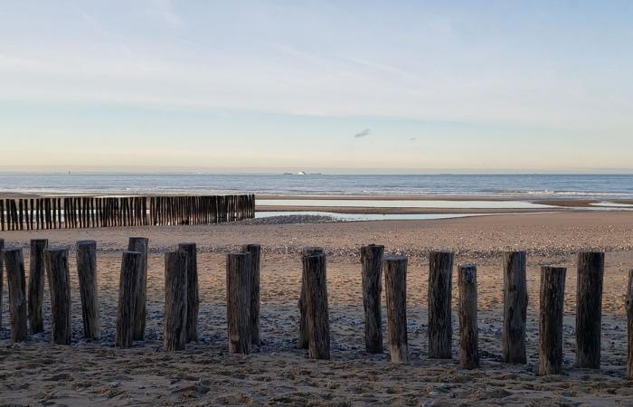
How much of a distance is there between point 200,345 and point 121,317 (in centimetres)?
84

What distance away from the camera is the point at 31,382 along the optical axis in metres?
5.59

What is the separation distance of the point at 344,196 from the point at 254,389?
5040 centimetres

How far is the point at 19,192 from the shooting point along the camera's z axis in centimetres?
6328

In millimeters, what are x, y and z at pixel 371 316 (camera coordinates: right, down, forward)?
(547, 1125, 6996)

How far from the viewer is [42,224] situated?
24453 mm

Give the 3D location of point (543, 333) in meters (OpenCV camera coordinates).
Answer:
(2.04, 1.17, 6.29)

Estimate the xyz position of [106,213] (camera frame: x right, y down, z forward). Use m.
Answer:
(-8.03, 0.40, 26.72)

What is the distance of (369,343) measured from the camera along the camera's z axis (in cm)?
700

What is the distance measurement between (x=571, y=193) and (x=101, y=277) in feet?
186

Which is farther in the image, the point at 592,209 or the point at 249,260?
the point at 592,209

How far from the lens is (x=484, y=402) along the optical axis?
16.9 feet

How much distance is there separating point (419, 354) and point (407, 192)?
59.2 meters

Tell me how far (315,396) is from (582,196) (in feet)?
178

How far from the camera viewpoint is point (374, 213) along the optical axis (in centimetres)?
3378

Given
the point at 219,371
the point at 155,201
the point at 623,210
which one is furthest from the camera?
the point at 623,210

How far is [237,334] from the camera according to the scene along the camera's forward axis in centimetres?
678

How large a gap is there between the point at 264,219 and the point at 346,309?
2104 centimetres

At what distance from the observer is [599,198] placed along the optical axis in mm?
52094

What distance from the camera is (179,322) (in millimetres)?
6914

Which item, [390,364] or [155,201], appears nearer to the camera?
[390,364]

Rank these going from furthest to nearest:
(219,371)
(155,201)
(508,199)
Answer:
(508,199), (155,201), (219,371)
